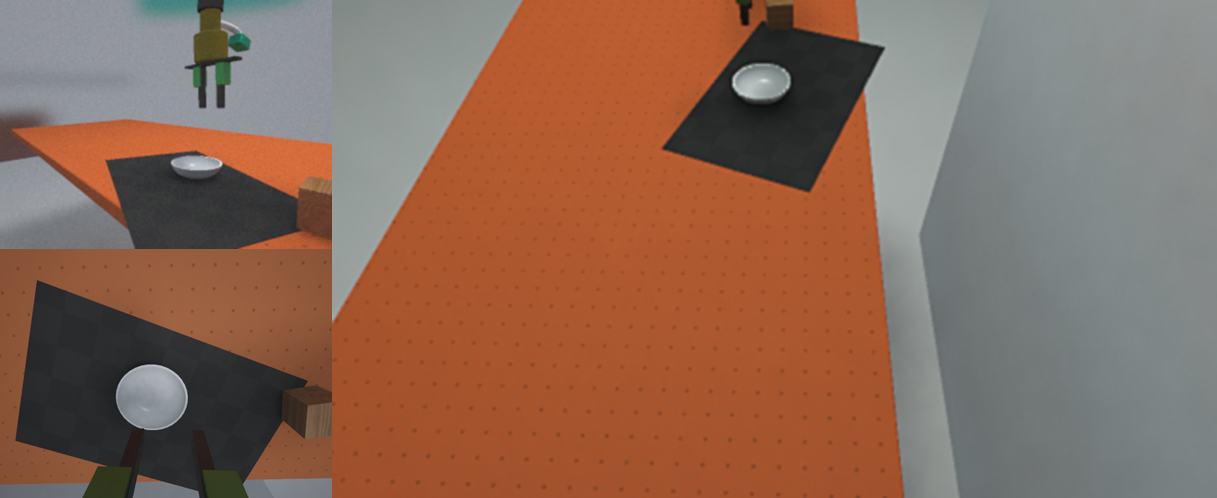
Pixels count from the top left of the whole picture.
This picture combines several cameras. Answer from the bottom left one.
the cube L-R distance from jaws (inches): right by 7.4
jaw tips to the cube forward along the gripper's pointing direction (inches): 3.7
